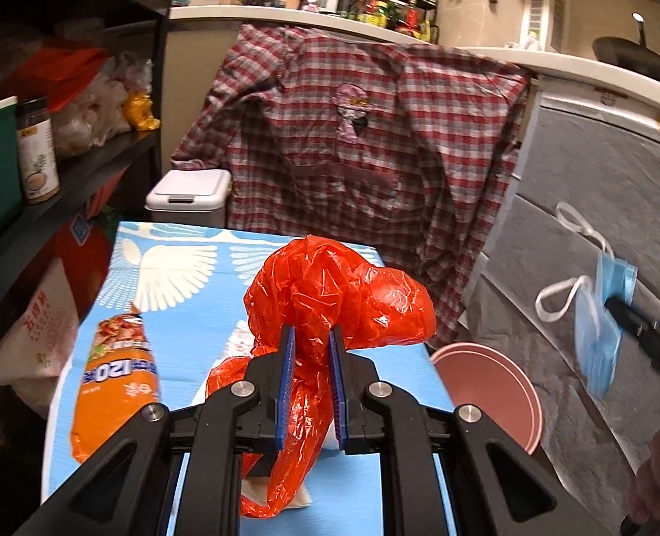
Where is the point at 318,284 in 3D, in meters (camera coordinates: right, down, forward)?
(-0.004, 0.006, 0.116)

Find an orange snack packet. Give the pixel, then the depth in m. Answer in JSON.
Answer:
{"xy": [117, 388], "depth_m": 0.221}

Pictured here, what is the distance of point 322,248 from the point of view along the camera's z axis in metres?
0.120

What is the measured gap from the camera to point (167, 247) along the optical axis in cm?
43.9

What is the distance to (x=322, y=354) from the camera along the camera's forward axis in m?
0.115

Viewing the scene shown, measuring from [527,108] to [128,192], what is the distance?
1034 millimetres

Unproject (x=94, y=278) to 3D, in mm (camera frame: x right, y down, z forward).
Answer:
(-497, 28, 474)

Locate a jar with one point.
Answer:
(37, 149)

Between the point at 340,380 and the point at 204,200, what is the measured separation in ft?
2.021

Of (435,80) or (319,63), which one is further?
(319,63)

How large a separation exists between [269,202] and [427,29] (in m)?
1.057

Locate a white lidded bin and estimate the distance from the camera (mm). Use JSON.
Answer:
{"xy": [191, 192], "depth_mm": 609}

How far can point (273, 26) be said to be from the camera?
1.883 ft

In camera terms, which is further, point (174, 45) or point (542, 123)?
point (174, 45)

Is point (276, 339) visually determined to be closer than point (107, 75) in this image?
Yes

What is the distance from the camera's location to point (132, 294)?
0.360 metres

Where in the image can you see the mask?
(603, 330)

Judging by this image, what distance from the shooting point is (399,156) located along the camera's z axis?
0.664m

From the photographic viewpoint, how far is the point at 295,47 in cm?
60.1

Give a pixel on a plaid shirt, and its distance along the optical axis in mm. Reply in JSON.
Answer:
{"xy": [360, 140], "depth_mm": 680}

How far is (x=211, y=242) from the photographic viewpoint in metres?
0.475

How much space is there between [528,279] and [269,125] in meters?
0.702

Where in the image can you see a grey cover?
[598, 216]
